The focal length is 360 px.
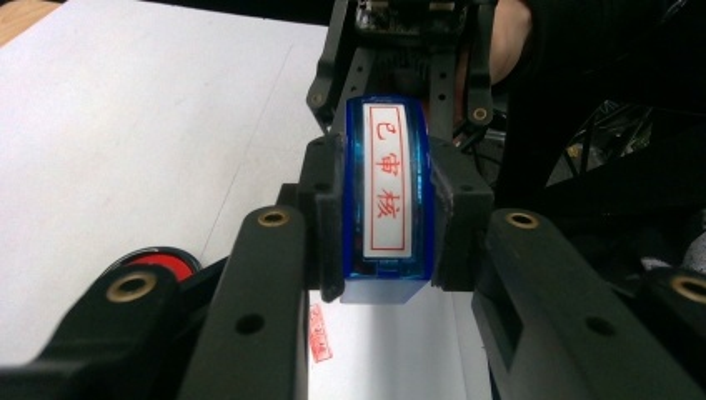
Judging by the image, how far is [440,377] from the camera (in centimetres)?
21.9

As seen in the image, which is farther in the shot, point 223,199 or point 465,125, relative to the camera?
point 223,199

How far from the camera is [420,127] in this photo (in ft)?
0.353

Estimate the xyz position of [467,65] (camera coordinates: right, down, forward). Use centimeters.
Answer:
(5.0, -5.9, 15.8)

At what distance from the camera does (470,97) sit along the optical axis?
0.150 m

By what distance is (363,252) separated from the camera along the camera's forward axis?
98 millimetres

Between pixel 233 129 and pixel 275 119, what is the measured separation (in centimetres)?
4.1

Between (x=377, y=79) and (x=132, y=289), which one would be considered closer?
(x=132, y=289)

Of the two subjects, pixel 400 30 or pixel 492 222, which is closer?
pixel 492 222

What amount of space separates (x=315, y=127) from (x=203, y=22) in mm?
248

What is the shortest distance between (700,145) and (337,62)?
302 mm

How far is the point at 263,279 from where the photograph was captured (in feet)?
0.207

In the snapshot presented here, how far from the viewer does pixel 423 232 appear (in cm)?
9.8

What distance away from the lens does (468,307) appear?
25.0 centimetres

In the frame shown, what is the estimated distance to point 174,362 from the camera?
62mm

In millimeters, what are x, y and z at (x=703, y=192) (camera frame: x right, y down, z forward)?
(247, -6, 253)

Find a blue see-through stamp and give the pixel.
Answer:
[387,132]

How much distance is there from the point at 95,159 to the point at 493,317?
1.116 feet
